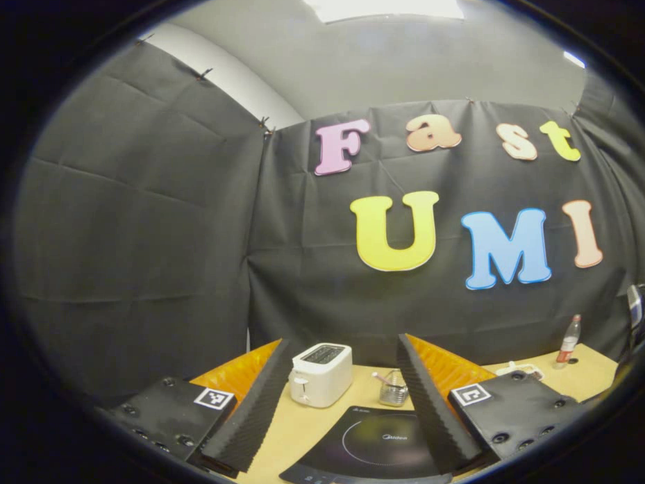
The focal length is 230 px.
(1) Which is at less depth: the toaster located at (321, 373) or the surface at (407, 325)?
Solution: It's the toaster located at (321, 373).
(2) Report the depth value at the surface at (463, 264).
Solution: Its depth is about 70.9 cm.
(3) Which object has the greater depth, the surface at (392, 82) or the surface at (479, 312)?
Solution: The surface at (392, 82) is further away.
